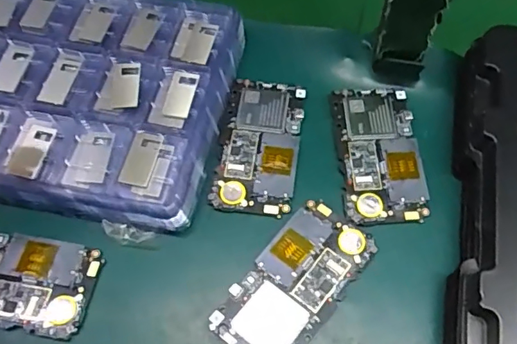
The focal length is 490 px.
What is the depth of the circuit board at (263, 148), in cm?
41.5
